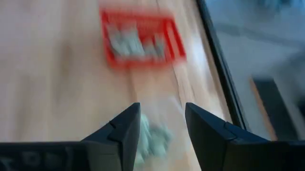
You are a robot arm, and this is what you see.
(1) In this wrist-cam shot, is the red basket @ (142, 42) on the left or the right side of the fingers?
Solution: Left.
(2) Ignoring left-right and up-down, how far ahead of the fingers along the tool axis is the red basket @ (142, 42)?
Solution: About 23.5 cm.
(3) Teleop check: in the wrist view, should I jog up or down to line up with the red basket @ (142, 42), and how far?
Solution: Up 2.5 cm.
